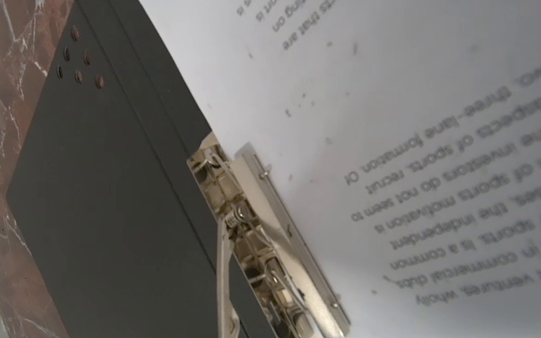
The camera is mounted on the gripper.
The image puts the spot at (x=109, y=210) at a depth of 18.6 cm.
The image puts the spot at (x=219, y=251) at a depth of 13.3 cm.
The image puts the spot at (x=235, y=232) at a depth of 12.4 cm.
